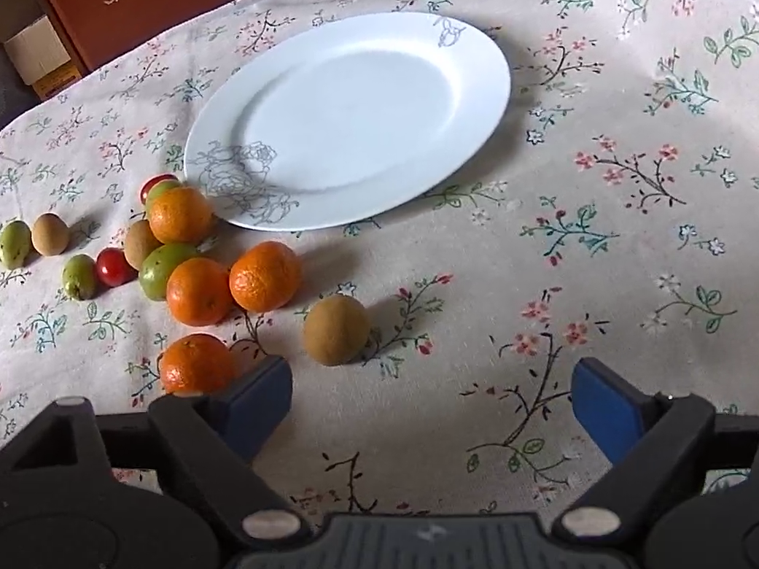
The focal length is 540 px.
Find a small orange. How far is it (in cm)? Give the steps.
Position in the image: (265, 278)
Edges: (247, 251), (284, 304)
Span in the image = sqrt((284 - 247)^2 + (304 - 251)^2) = 65 px
Actual span ≈ 2.9 cm
Distance = focal length * actual span / span in the image = 540 * 2.9 / 65 = 24.1 cm
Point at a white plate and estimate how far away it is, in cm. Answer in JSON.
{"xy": [358, 114], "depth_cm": 32.6}
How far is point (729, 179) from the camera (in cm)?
24.5
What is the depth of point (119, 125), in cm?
39.3
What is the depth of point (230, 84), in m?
0.36
